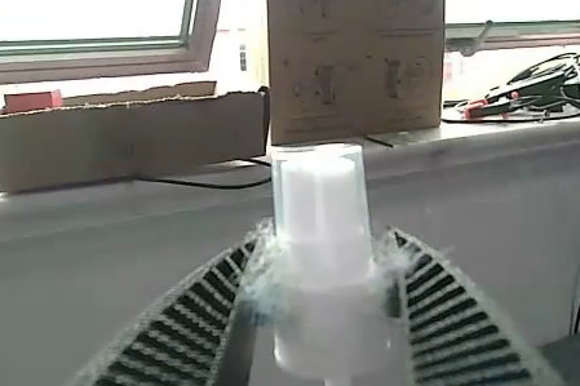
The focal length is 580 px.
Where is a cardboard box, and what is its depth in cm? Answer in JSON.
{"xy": [346, 26], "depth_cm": 52.7}
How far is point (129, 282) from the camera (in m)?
0.44
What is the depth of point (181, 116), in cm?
40.6
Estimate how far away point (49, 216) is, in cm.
39.1
